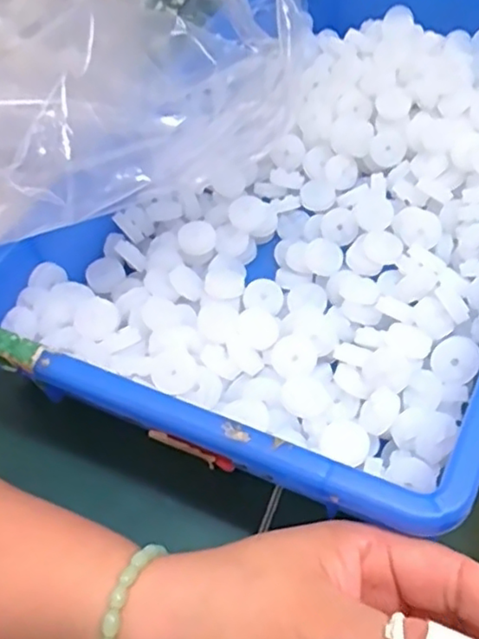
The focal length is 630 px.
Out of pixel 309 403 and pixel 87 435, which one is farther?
pixel 87 435

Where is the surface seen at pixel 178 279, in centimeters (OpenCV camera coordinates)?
(-3.2, -2.1, 34.4)

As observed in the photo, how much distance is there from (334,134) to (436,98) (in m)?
0.065

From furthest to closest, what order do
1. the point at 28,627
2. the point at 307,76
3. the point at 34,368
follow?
the point at 307,76 > the point at 34,368 > the point at 28,627

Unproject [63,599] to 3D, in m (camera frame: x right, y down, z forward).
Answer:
(-0.058, 0.093, 0.210)

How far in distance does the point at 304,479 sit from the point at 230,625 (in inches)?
2.27

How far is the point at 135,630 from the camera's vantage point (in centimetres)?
20.1

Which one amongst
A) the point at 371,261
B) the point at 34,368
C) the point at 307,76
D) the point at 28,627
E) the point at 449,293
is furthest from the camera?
the point at 307,76

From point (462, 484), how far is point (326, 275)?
15.4 centimetres

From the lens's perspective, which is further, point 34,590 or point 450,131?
point 450,131

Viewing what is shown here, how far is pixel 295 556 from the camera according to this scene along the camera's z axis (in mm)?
211

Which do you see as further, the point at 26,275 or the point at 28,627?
the point at 26,275

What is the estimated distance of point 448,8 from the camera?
43.4 cm

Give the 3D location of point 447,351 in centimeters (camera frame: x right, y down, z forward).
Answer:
(9.6, 1.5, 28.5)

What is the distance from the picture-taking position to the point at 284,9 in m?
0.323

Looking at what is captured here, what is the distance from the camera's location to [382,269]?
33.5cm

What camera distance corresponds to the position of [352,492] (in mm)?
222

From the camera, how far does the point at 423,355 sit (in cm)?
28.5

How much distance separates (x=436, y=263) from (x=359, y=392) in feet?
0.293

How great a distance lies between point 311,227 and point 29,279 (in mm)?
156

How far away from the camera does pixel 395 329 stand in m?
0.293

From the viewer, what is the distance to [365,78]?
40.1 cm

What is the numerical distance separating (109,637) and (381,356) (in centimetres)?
16.1
